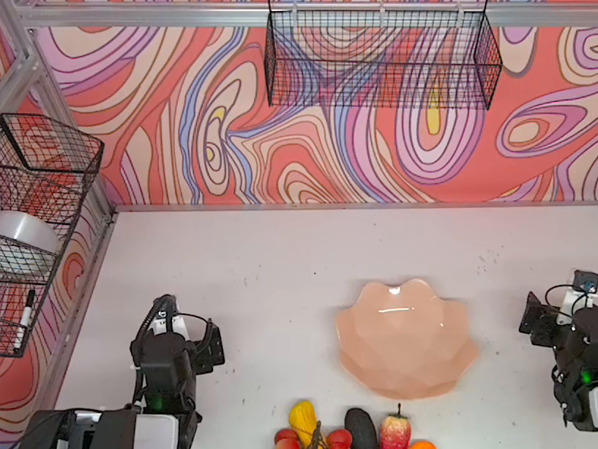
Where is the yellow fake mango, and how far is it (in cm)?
(303, 416), 87.1 cm
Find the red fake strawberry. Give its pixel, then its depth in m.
(395, 431), 0.853 m
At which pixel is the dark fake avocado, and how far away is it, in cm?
(365, 442), 84.5 cm
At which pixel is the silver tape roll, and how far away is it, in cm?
(23, 234), 75.1 cm
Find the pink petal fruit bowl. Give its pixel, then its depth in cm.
(409, 340), 101.0 cm
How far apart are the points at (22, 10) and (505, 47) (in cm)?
84.6
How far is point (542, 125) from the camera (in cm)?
113.8
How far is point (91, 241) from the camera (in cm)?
122.3
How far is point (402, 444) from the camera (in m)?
0.850
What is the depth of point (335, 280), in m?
1.106
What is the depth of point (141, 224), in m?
1.270
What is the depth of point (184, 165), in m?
1.189
